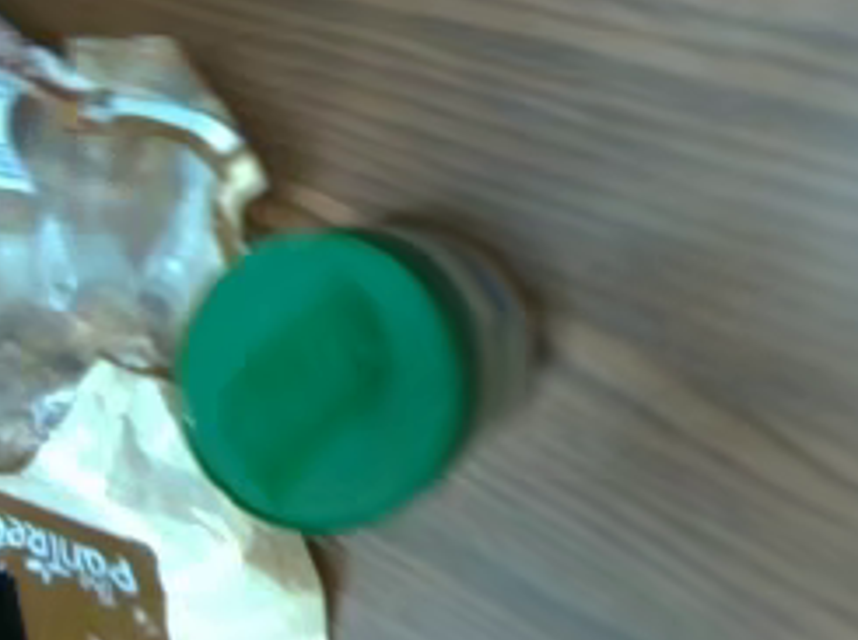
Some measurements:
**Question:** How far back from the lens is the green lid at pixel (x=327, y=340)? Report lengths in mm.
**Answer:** 243 mm

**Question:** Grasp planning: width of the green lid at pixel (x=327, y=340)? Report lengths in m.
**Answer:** 0.064 m

